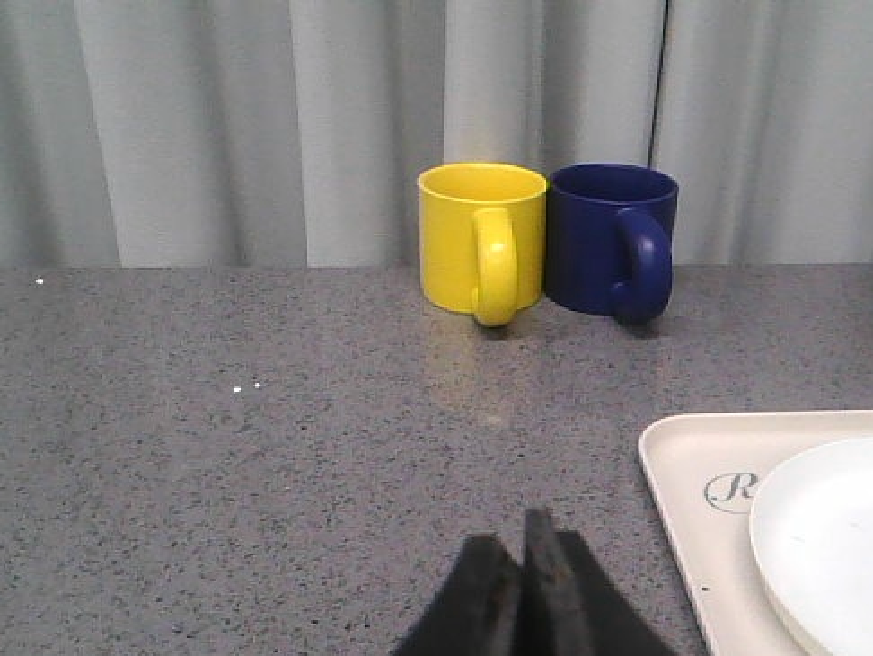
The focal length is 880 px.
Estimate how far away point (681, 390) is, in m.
0.519
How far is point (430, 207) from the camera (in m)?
0.580
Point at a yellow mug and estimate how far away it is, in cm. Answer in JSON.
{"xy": [478, 207], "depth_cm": 55.8}
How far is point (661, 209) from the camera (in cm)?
57.5
